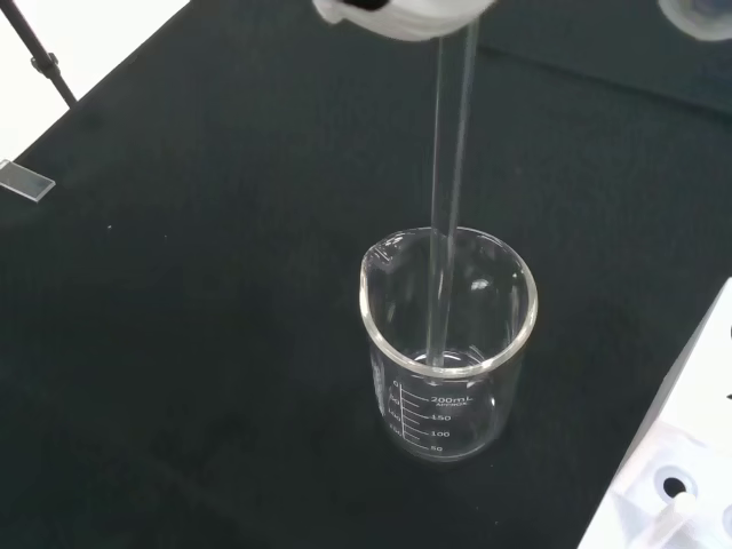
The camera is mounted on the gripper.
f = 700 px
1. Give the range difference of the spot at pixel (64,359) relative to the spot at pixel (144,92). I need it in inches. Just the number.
-4.8
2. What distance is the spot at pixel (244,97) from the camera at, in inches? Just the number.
19.1
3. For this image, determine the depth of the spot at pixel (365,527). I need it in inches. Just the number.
12.4
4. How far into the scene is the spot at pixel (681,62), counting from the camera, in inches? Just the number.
19.1
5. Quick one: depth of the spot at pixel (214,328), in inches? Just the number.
14.9
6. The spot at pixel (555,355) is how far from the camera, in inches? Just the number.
14.1
